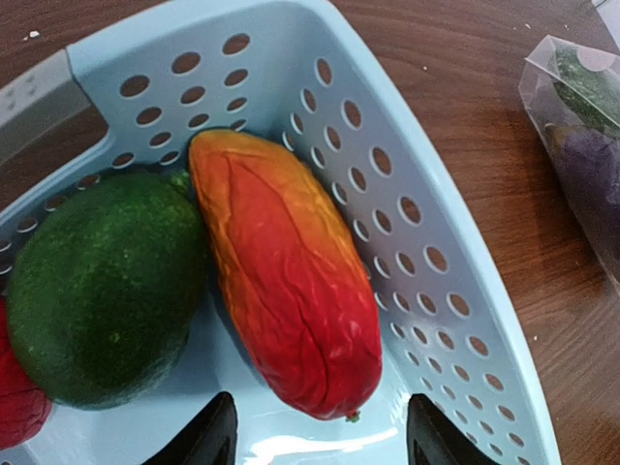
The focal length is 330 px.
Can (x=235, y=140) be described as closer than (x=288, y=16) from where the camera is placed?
No

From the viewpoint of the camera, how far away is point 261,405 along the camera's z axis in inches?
5.13

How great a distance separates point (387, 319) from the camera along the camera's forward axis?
131mm

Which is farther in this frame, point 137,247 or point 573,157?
point 573,157

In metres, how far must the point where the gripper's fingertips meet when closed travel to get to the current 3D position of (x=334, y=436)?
0.06

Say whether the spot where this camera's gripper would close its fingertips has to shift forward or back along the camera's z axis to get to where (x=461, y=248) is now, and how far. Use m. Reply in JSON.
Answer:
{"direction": "back", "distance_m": 0.022}

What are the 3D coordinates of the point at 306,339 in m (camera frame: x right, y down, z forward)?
(-0.003, 0.028, 0.092)

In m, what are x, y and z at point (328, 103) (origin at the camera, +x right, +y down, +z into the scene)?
(0.003, -0.040, 0.087)

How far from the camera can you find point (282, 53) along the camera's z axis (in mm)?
84

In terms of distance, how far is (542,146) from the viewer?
0.20 meters

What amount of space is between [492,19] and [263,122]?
246 mm

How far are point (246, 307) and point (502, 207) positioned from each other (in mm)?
165

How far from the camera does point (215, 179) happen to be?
3.88 inches

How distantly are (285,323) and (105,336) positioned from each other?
5.1 cm

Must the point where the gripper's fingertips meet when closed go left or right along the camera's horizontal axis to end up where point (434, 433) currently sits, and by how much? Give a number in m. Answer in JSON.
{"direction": "right", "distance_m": 0.028}

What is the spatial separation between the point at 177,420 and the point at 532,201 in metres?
0.24

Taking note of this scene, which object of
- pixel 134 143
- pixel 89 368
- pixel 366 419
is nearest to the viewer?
pixel 89 368

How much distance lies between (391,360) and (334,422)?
41 millimetres

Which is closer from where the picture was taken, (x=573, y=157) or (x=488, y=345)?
(x=488, y=345)

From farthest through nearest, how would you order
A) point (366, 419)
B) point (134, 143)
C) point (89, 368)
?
point (366, 419), point (134, 143), point (89, 368)

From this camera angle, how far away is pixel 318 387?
95 millimetres

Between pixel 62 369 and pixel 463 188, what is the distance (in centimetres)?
19.8

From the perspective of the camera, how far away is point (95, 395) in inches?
2.75

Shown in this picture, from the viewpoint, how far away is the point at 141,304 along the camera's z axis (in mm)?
76

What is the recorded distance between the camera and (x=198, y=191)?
4.00 inches

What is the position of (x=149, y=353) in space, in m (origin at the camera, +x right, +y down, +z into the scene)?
(-0.047, 0.031, 0.078)

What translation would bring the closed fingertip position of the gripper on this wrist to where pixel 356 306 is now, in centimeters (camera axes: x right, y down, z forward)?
(1.1, -3.3, 0.5)
